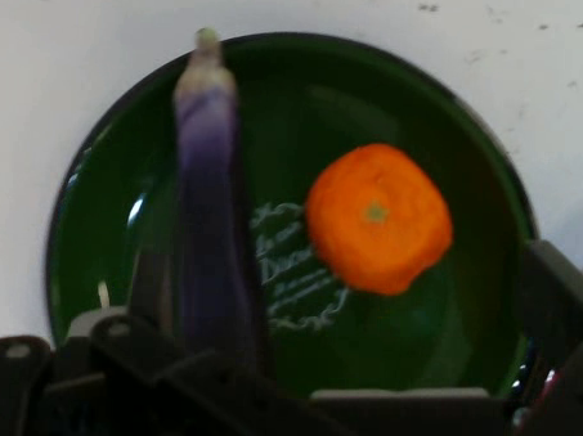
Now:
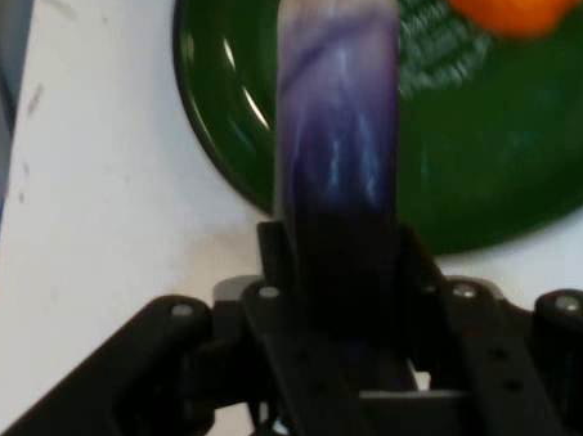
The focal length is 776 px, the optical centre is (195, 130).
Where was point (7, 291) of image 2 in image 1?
out of view
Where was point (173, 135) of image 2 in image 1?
hidden
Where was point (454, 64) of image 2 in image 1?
[315, 309]
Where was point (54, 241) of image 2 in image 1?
out of view
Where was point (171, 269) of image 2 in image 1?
out of view
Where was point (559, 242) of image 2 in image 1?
out of view
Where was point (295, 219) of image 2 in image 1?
moved
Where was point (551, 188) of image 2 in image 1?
out of view
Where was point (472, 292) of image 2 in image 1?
on the gripper
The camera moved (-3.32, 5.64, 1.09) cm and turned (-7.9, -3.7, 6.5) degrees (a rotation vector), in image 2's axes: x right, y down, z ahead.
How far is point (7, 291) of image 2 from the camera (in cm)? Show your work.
In image 1: out of view, so can't triangulate
Depth by eye ≈ 42.9 cm
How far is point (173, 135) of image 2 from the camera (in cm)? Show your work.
In image 1: hidden, so can't triangulate
Depth by eye ≈ 40.9 cm
